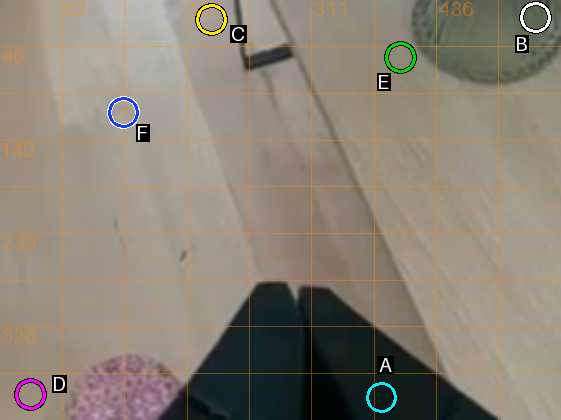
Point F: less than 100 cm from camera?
yep
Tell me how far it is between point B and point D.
33.2 cm
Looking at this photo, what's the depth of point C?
62.3 cm
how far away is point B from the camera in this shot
38.4 cm
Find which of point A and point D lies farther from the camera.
point D
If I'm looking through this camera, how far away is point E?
40.6 cm
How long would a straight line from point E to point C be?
25.1 cm
